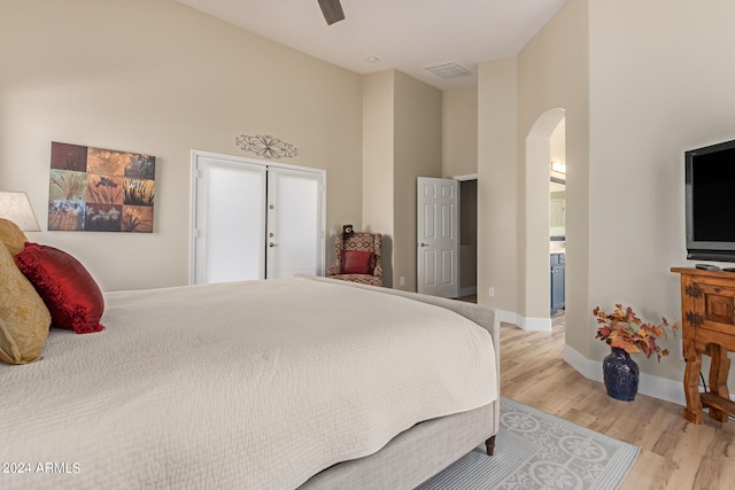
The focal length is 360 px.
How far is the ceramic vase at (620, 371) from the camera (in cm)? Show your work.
Edges: (620, 348), (620, 400)
True span ≈ 35.6 cm
Span in pixels = 400 − 348 = 52 px
Distance from the camera = focal length × true span ÷ span in pixels = 360 × 35.6 ÷ 52 = 246.5 cm
